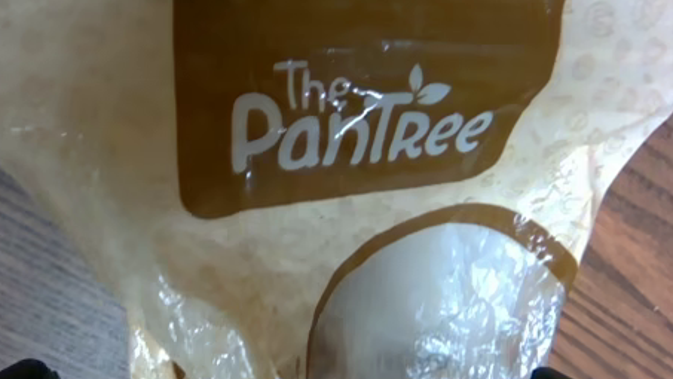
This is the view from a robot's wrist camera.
> please estimate depth for the spot at pixel (27, 326)
a: 0.21 metres
b: 0.13 metres
b: 0.13 metres
> Which is the far one, the spot at pixel (626, 309) or the spot at pixel (69, 329)?
a: the spot at pixel (626, 309)
b: the spot at pixel (69, 329)
a: the spot at pixel (626, 309)
> For this image, determine the depth of the spot at pixel (100, 367).
a: 0.22 metres
b: 0.14 metres
b: 0.14 metres
> Taking depth into account, what's the distance between the spot at pixel (620, 192) and the spot at pixel (611, 330)?
a: 0.05 metres
b: 0.03 metres
c: 0.02 metres
d: 0.01 metres
a: 0.05 metres
> how far is it the spot at pixel (100, 367) to the spot at pixel (666, 284)
a: 0.30 metres
b: 0.17 metres
c: 0.51 metres
d: 0.10 metres
b: 0.17 metres
> is the camera less than 0.09 metres away from the spot at pixel (611, 330)
a: Yes
b: No
b: No
> Find the distance between the spot at pixel (27, 326) and the spot at pixel (69, 329). Roughly is fine.
0.01 metres
